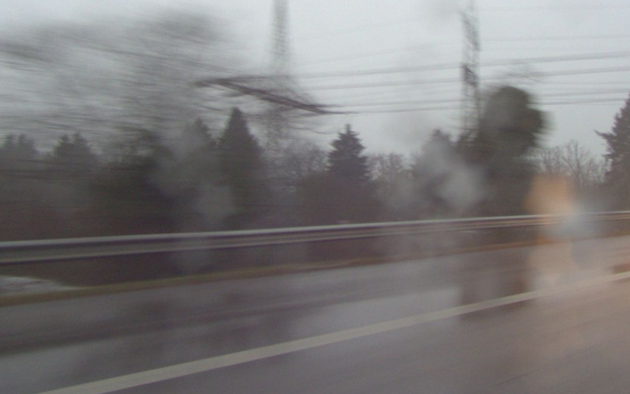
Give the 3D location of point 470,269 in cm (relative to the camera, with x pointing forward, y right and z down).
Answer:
(1081, 284, 128)

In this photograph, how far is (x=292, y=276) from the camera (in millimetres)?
10043

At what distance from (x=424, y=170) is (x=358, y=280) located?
6866cm

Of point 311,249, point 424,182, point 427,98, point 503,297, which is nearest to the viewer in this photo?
point 311,249

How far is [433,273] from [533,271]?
1852mm

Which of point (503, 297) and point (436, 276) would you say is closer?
point (436, 276)

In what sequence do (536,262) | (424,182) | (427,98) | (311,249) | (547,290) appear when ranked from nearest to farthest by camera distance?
(547,290) → (536,262) → (311,249) → (427,98) → (424,182)

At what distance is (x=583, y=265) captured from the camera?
37.6ft

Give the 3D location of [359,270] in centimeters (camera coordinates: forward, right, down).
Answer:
(1088, 83, 129)

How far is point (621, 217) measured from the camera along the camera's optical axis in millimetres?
20541

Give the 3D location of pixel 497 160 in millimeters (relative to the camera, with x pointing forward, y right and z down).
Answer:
(21527, 6682, -1284)

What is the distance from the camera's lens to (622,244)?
1575 centimetres

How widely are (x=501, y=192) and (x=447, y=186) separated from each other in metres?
53.5

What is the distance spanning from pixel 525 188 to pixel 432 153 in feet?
176

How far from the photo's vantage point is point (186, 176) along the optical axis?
21.1m

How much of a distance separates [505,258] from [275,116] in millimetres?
8258

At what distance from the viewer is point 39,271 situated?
1254 centimetres

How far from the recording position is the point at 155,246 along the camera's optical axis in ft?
30.9

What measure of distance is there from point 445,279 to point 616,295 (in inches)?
98.0

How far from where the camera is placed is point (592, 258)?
12622mm

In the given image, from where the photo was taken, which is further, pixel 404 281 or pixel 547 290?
pixel 404 281

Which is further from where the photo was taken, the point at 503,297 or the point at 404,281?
the point at 503,297

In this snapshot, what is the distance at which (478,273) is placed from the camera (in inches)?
411
